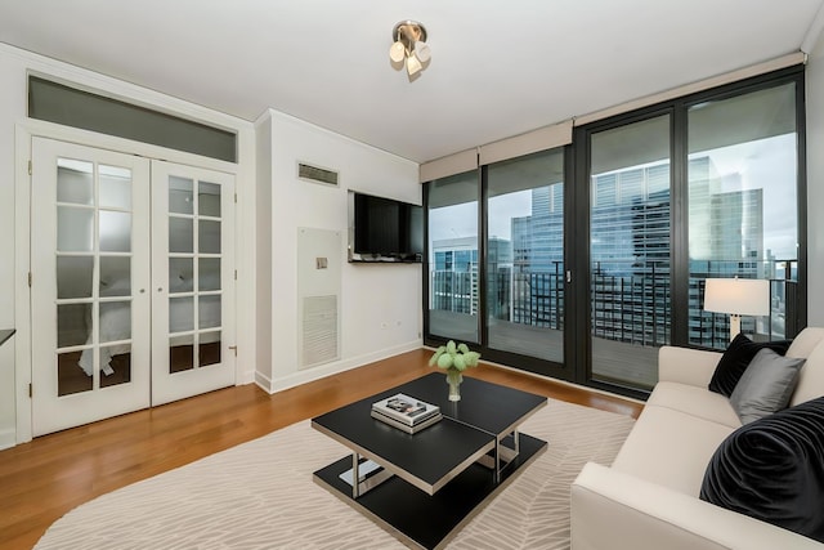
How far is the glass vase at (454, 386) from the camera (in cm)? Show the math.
Edge pixels: (454, 370), (454, 402)
True span: about 18.1 cm
Apparent span = 402 - 370 = 32 px
Focal length: about 340 px
Distance from the camera = focal length * true span / apparent span = 340 * 18.1 / 32 = 192.3 cm
